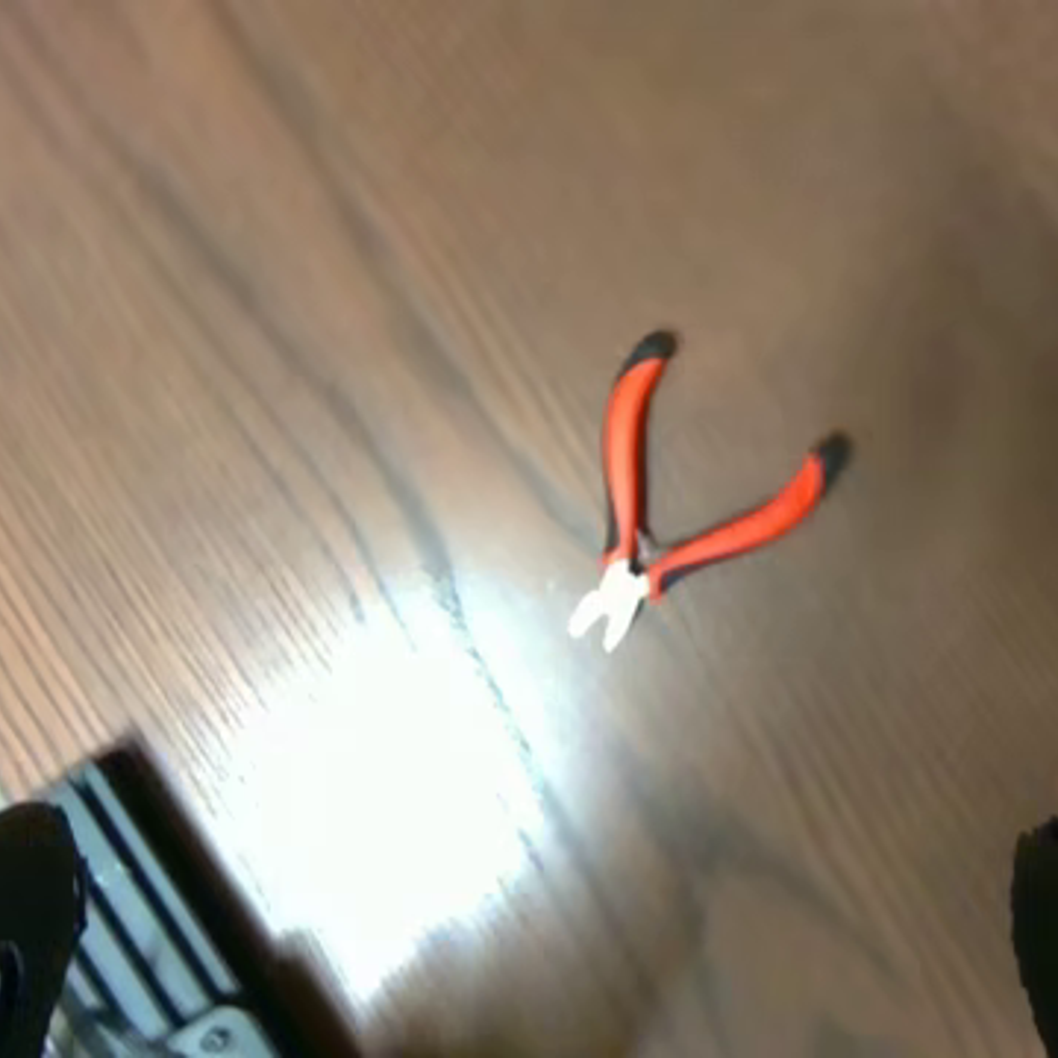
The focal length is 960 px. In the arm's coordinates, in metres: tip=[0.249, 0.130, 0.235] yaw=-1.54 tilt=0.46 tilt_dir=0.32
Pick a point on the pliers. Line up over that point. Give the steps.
Pliers: at (645, 568)
Spot straight below the gripper: (643, 610)
Error right in the picture ~ 0.001 m
Error up in the picture ~ 0.016 m
Picture right, in the arm's axes = (cos(yaw), sin(yaw)) = (cos(-1.54), sin(-1.54)) = (0.031, -1.000)
Picture up, in the arm's axes = (-sin(yaw), cos(yaw)) = (1.000, 0.031)
Move = error right * picture right + error up * picture up = 0.001 * (0.031, -1.000) + 0.016 * (1.000, 0.031) = (0.016, -0.001) m
New position = tip + move = (0.249, 0.130) + (0.016, -0.001) = (0.265, 0.129) m
Distance to move = sqrt(0.016**2 + (-0.001)**2) = 0.016 m
Lined up before moving (within 0.02 m)? 0.016 < 0.02, so yes
